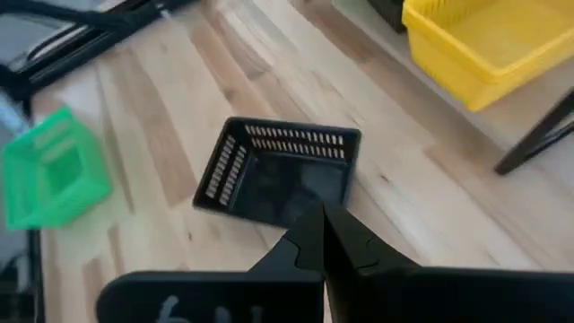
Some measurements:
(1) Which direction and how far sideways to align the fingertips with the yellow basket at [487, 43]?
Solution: Right 19.4 centimeters.
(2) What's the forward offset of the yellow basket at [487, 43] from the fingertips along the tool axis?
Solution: 22.7 centimeters.
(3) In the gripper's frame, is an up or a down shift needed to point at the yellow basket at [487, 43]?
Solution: Up.
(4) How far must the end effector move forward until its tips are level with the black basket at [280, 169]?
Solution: 23.3 centimeters.
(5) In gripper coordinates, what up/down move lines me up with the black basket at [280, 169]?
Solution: Down 7.6 centimeters.
